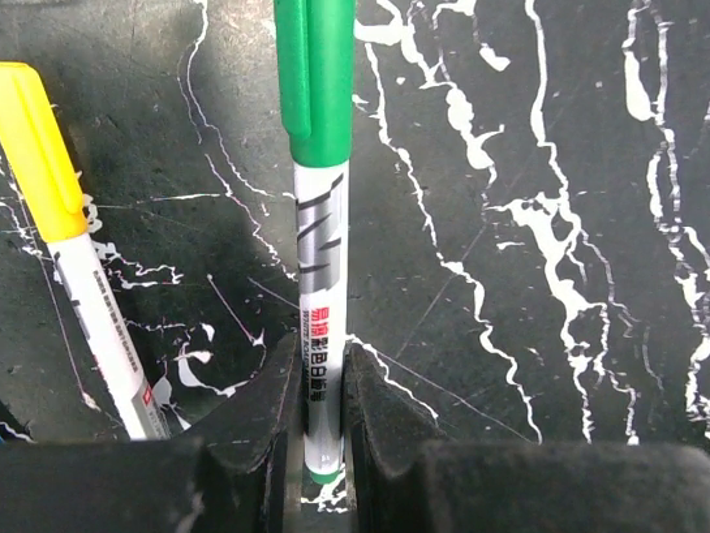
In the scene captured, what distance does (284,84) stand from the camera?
79 mm

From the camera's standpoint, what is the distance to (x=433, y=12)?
0.15 m

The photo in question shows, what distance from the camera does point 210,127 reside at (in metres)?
0.14

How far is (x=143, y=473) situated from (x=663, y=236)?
0.24m

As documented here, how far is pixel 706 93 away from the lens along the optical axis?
204 millimetres

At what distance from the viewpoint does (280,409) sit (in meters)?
0.09

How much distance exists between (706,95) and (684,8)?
0.04 m

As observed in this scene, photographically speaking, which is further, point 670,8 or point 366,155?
point 670,8

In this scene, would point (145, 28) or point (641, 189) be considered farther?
point (641, 189)

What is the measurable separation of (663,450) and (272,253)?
0.13m

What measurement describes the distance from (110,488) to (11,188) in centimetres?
11.8

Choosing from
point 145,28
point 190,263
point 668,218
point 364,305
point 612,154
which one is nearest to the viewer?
point 145,28

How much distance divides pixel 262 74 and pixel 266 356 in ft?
0.28

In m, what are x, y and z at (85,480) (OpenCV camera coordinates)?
(-0.017, 0.014, 0.031)

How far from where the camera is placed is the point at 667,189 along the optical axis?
211 millimetres

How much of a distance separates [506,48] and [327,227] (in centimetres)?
10.6

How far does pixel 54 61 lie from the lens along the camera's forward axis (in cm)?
11.8

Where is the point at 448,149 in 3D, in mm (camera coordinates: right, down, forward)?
(30, -37, 166)

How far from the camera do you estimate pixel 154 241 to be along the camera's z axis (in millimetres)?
138

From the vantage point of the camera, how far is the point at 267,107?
0.14 m

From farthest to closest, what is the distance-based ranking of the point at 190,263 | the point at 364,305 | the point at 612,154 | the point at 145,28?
1. the point at 612,154
2. the point at 364,305
3. the point at 190,263
4. the point at 145,28

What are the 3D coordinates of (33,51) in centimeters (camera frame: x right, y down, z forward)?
(-7.5, -5.0, 11.6)

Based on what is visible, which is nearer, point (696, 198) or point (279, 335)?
point (279, 335)
